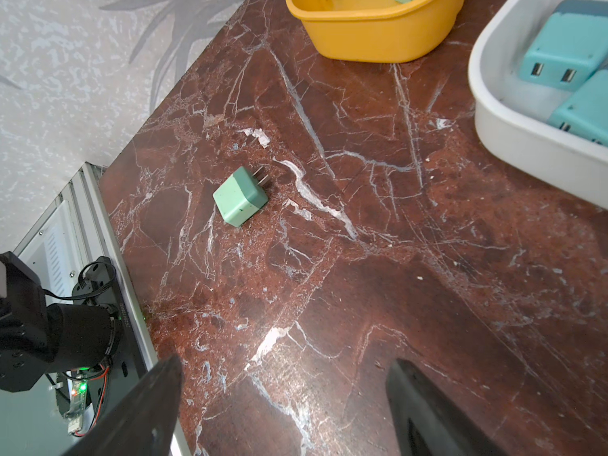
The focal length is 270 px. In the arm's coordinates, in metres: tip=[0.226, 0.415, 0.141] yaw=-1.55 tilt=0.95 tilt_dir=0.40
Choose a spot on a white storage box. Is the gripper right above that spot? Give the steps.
White storage box: pixel (556, 154)
Going straight down, the gripper lands at: (364, 354)
Error right in the image ≈ 0.124 m
Error up in the image ≈ 0.098 m
Image right, in the arm's axes = (cos(yaw), sin(yaw)) = (cos(-1.55), sin(-1.55)) = (0.021, -1.000)
Image up, in the arm's axes = (-sin(yaw), cos(yaw)) = (1.000, 0.021)
Move = error right * image right + error up * image up = 0.124 * (0.021, -1.000) + 0.098 * (1.000, 0.021) = (0.101, -0.122) m
Target = tip + move = (0.226, 0.415) + (0.101, -0.122) = (0.327, 0.293) m
Length of the move = sqrt(0.101^2 + (-0.122)^2) = 0.158 m
Lined up (within 0.02 m)? 0.158 >= 0.02, so no
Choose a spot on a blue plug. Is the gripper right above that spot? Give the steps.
Blue plug: pixel (583, 30)
Going straight down, the gripper lands at: (364, 354)
Error right in the image ≈ 0.167 m
Error up in the image ≈ 0.187 m
Image right, in the arm's axes = (cos(yaw), sin(yaw)) = (cos(-1.55), sin(-1.55)) = (0.021, -1.000)
Image up, in the arm's axes = (-sin(yaw), cos(yaw)) = (1.000, 0.021)
Move = error right * image right + error up * image up = 0.167 * (0.021, -1.000) + 0.187 * (1.000, 0.021) = (0.191, -0.163) m
Target = tip + move = (0.226, 0.415) + (0.191, -0.163) = (0.417, 0.252) m
Length of the move = sqrt(0.191^2 + (-0.163)^2) = 0.251 m
Lined up (within 0.02 m)? 0.251 >= 0.02, so no
